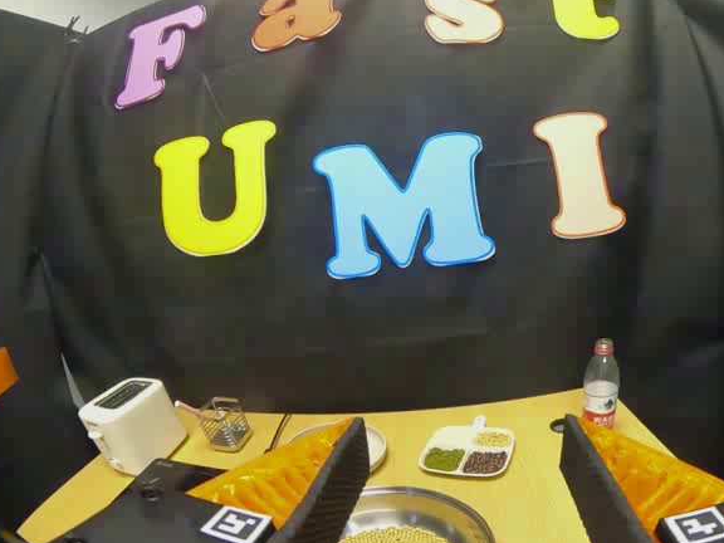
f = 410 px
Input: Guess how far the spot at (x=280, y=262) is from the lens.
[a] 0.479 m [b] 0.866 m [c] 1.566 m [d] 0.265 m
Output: b
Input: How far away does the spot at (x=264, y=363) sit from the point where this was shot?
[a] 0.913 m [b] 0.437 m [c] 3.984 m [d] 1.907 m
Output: a
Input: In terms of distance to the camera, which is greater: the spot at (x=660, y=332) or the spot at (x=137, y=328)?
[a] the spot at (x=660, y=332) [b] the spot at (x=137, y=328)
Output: b
